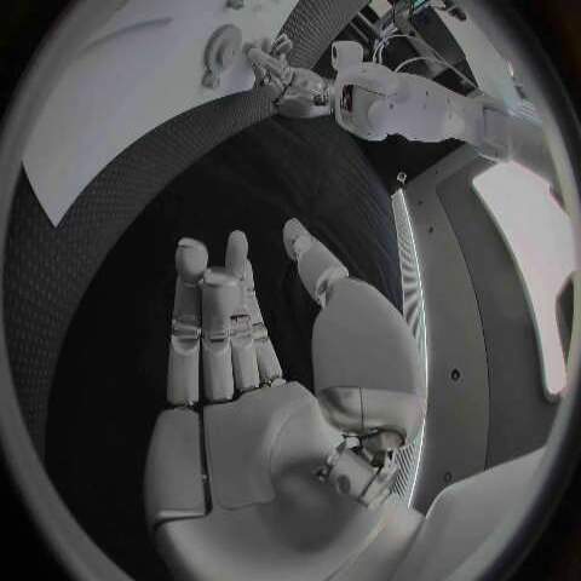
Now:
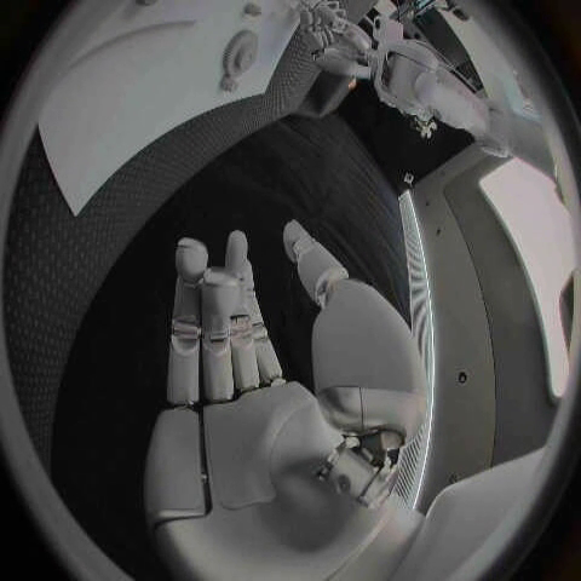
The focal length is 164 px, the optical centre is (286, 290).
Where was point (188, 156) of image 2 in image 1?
[170, 156]
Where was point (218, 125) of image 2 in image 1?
[202, 123]
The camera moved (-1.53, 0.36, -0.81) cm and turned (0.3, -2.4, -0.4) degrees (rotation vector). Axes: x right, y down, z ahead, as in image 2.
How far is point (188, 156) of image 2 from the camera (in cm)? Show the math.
In image 1: (170, 156)
Lens distortion: too large to triangulate
Depth by eye ≈ 20.6 cm
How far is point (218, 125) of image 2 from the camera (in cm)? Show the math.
In image 1: (202, 123)
Lens distortion: too large to triangulate
Depth by eye ≈ 21.9 cm
